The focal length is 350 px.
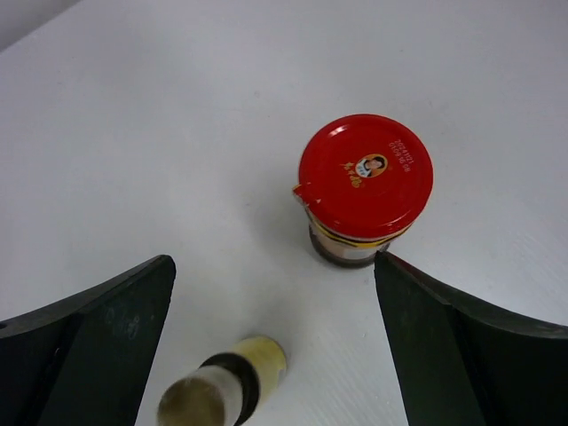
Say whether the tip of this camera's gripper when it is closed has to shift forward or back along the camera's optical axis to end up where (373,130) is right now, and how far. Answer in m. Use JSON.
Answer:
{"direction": "forward", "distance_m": 0.030}

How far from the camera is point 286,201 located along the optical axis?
31.6 cm

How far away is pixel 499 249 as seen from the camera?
0.285m

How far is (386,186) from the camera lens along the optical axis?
17.0 centimetres

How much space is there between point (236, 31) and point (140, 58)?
10.9 centimetres

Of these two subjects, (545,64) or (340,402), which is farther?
(545,64)

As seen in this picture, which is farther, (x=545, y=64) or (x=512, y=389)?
(x=545, y=64)

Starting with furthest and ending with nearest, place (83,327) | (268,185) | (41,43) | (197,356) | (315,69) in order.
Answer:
1. (41,43)
2. (315,69)
3. (268,185)
4. (197,356)
5. (83,327)

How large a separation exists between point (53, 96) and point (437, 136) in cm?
40.1

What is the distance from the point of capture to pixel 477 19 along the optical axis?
35.0 centimetres

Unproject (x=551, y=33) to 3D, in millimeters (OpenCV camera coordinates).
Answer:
(258, -177, 338)

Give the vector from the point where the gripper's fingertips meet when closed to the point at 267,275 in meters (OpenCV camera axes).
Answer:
(-0.010, 0.032, 0.149)

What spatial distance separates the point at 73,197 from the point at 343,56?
302 millimetres

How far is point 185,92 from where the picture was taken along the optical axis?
361 mm

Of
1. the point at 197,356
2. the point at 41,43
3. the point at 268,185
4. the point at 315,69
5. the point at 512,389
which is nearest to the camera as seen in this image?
the point at 512,389

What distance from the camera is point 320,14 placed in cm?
37.2

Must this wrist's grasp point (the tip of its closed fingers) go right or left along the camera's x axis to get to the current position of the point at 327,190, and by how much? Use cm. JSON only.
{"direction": "right", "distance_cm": 2.6}

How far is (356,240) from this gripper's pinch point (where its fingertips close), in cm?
5.4

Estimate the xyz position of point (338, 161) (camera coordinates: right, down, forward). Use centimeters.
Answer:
(2.6, -2.7, 17.6)

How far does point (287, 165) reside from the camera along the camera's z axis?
325mm

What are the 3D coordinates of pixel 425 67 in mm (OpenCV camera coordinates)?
(137, -145, 341)

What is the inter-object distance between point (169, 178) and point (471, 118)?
287 millimetres

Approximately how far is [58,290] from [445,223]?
348 millimetres

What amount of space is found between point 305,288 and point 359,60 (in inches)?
9.09

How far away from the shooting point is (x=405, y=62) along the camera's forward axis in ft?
1.129

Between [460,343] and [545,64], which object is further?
[545,64]

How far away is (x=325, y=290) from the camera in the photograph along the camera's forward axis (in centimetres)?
29.0
